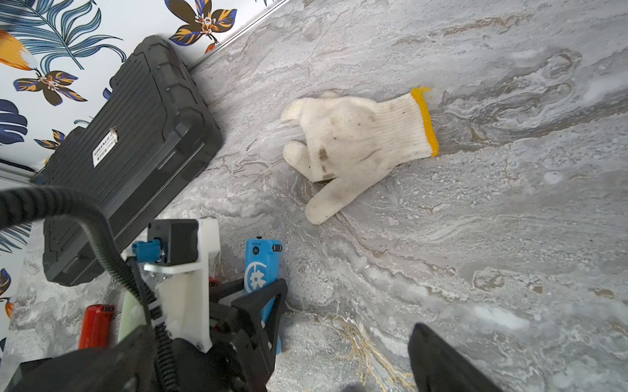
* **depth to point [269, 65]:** 16.1 inches
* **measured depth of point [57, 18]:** 15.6 inches
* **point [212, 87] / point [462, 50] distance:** 14.9 inches
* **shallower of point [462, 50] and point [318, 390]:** Point [318, 390]
